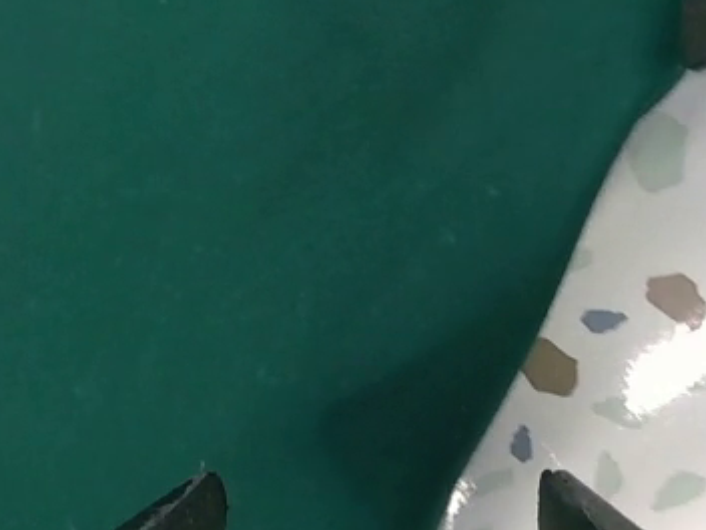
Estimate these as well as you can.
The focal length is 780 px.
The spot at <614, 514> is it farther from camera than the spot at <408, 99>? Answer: No.
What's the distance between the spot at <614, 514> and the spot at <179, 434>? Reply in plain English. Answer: The distance is about 6.4 in.
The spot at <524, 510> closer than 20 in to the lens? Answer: Yes.
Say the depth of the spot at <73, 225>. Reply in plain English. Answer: About 9.6 in from the camera.
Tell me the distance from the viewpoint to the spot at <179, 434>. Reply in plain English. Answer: Estimated at 9.6 in.
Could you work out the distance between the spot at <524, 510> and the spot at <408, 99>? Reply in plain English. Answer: Estimated: 4.9 in.
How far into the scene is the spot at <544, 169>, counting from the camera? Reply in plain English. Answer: About 8.4 in from the camera.
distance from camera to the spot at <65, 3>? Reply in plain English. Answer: About 9.3 in from the camera.
